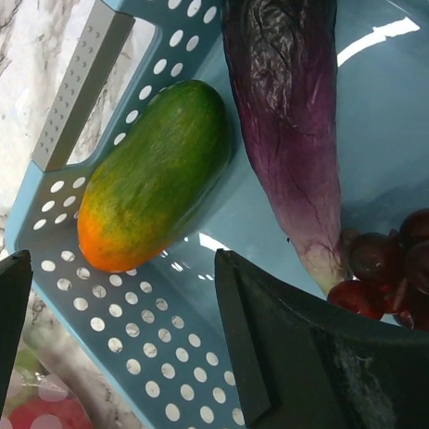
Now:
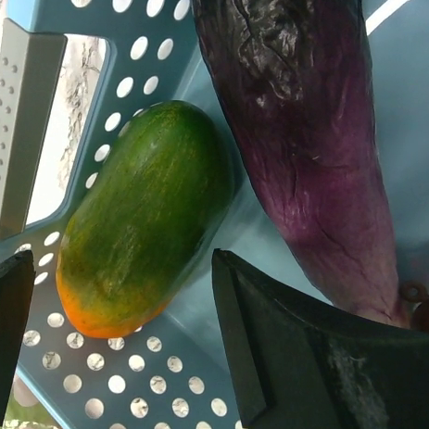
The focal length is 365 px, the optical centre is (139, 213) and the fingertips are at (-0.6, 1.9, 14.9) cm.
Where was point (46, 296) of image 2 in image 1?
[62, 236]
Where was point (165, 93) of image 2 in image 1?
[186, 76]
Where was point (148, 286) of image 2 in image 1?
[158, 221]
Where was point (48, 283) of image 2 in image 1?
[64, 225]
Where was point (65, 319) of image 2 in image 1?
[77, 254]
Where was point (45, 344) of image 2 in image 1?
[59, 272]
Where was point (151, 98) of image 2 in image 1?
[175, 79]
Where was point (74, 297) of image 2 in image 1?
[97, 225]
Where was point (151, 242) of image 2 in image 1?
[167, 183]
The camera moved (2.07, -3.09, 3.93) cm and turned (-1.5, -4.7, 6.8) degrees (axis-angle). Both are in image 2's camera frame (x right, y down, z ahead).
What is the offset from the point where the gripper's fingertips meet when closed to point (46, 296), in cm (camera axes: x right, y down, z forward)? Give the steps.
Same point in image 1: (62, 236)
Lens distortion: small
Without the rotation = (62, 236) rotated by (1.5, 4.7, -6.8) degrees = (95, 233)
Parallax in y = 233 − 296 = -63 px
Pixels from centre = 233 − 213 = 20 px
Depth = (focal length × move down − pixels from centre × move ahead) ÷ parallax = (365 × (-3.09) − 20 × 3.93) ÷ (-63) = (-1127.85 − 78.6) ÷ (-63) = -1206.45 ÷ (-63) = 19.2 cm
Right of the camera = (x − centre x) × depth ÷ focal length = (46 − 139) × 19.2 ÷ 365 = -4.9 cm
Down from the camera = (y − centre y) × depth ÷ focal length = (296 − 213) × 19.2 ÷ 365 = 4.4 cm
From the fingertips = (right, down, depth) − fingertips = (-4.9, 4.4, 19.2) − (-0.6, 1.9, 14.9) = (-4.3, 2.5, 4.3) cm
Between the fingers? no
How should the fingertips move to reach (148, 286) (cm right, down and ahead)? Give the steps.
Same point in image 1: (158, 221)
Lens distortion: small
Without the rotation = (158, 221) rotated by (1.5, 4.7, -6.8) degrees = (188, 207)
Parallax in y = 207 − 286 = -79 px
Pixels from centre = 207 − 213 = -6 px
Depth = (focal length × move down − pixels from centre × move ahead) ÷ parallax = (365 × (-3.09) − (-6) × 3.93) ÷ (-79) = (-1127.85 − (-23.58)) ÷ (-79) = -1104.27 ÷ (-79) = 14.0 cm
Right of the camera = (x − centre x) × depth ÷ focal length = (148 − 139) × 14.0 ÷ 365 = 0.3 cm
Down from the camera = (y − centre y) × depth ÷ focal length = (286 − 213) × 14.0 ÷ 365 = 2.8 cm
From the fingertips = (right, down, depth) − fingertips = (0.3, 2.8, 14.0) − (-0.6, 1.9, 14.9) = (0.9, 0.9, -0.9) cm
Between the fingers? yes
